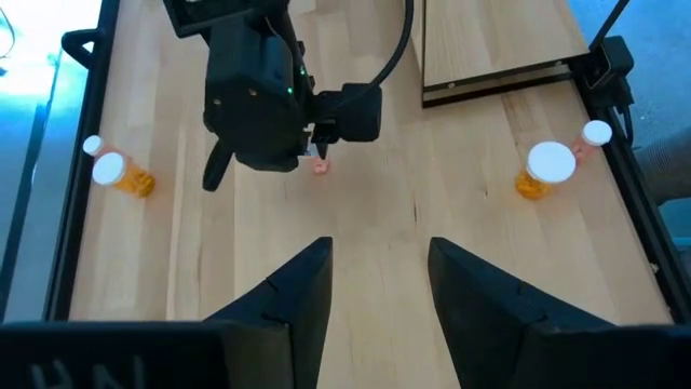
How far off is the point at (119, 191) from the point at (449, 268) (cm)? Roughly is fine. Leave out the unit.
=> 57
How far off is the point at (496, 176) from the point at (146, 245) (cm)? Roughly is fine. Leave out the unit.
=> 48
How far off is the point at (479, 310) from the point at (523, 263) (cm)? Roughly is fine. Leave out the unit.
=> 36
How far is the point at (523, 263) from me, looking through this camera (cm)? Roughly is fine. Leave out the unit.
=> 39
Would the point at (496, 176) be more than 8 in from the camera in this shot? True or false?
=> True.
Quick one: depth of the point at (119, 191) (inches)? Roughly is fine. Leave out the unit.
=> 21
